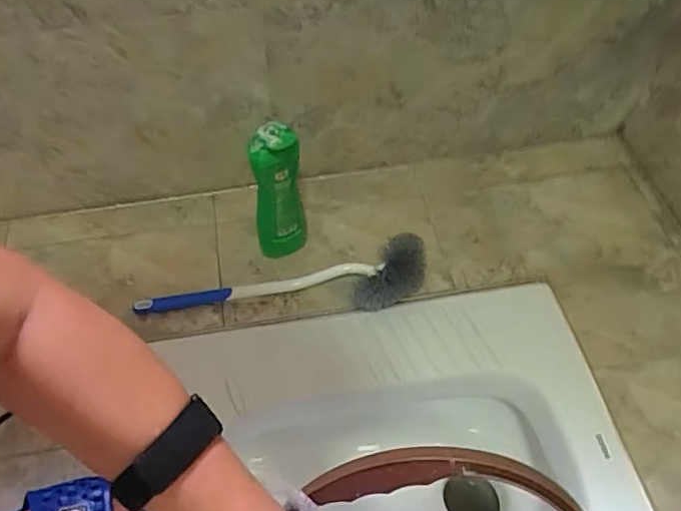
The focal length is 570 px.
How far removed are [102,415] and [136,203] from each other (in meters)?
0.606

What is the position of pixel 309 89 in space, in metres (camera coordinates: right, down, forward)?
(-0.041, -0.211, 0.736)

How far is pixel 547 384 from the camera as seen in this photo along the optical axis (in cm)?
65.3

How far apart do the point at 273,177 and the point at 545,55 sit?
1.318ft

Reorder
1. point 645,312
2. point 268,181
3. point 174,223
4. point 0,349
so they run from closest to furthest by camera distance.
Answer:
1. point 0,349
2. point 268,181
3. point 645,312
4. point 174,223

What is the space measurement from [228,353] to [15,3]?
0.457 m

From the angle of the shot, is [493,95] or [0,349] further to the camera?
[493,95]

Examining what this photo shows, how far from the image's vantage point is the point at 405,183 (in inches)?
32.40

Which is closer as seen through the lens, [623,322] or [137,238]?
[623,322]

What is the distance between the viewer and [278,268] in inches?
30.12

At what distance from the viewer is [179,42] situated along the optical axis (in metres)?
0.656

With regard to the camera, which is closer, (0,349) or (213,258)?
(0,349)

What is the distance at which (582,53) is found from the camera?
0.785 m

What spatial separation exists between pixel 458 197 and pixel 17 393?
26.16 inches

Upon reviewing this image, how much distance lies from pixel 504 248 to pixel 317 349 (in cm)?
29.3

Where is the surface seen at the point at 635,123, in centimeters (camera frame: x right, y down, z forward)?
(42.1, -18.8, 86.4)

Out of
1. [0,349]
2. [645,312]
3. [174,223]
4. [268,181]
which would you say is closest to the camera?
[0,349]

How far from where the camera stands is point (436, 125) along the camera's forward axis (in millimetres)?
817

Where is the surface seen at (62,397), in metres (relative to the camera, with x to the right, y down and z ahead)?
(-0.138, 0.070, 0.268)

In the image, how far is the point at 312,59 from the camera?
705 mm

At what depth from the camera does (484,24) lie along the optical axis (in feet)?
2.330

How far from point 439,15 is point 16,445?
0.699 meters

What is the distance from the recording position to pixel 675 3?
0.742 meters
